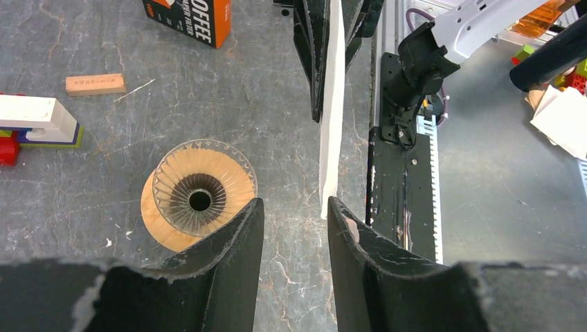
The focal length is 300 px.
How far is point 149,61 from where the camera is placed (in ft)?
1.586

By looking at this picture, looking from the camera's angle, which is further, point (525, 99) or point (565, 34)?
point (525, 99)

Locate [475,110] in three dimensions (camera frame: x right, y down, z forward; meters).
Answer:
(0.363, -0.116, 0.611)

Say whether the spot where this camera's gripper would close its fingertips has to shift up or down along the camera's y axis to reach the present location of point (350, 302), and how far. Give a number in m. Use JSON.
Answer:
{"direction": "down", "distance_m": 0.019}

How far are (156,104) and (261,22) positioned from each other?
25.6 centimetres

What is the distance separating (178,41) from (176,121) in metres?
0.155

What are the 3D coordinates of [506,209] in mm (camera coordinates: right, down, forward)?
(379, 77, 541)

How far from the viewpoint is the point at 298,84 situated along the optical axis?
536 millimetres

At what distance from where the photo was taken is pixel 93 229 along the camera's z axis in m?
0.383

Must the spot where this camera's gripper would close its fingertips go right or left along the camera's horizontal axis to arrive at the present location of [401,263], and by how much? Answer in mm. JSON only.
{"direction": "right", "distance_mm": 26}

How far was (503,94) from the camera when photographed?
0.646m

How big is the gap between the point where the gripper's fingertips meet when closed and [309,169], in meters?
0.334

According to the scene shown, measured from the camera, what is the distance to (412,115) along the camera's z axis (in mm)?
551

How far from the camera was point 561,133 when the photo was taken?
61.6 cm

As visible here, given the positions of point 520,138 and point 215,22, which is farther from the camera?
point 520,138

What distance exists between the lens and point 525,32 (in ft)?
2.393

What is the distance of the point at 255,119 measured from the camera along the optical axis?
1.611 feet

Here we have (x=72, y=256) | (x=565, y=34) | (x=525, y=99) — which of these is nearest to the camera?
(x=72, y=256)

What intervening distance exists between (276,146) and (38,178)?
32.3 cm

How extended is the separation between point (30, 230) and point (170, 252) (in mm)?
168

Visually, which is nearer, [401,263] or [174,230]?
[401,263]

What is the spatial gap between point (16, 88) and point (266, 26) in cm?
40.0

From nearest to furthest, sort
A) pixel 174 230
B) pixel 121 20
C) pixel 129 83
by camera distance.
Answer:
1. pixel 174 230
2. pixel 129 83
3. pixel 121 20

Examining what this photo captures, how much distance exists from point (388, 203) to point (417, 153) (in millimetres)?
116

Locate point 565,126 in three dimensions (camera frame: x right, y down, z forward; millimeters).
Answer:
(554, -85, 616)

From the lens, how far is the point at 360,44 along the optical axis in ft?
0.748

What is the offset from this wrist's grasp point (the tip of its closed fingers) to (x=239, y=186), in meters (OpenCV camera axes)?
(-0.067, 0.004, 0.199)
